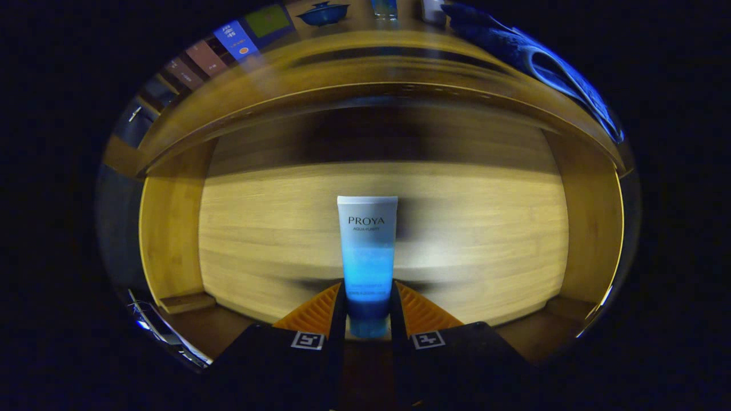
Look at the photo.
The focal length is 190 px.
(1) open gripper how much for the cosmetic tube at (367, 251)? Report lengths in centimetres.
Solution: 3.1 cm
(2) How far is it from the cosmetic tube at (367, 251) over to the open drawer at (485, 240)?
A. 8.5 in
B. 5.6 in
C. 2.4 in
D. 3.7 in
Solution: D
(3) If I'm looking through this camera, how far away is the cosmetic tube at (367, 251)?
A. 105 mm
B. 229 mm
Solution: A
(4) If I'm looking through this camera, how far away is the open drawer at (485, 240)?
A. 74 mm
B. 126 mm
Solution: B
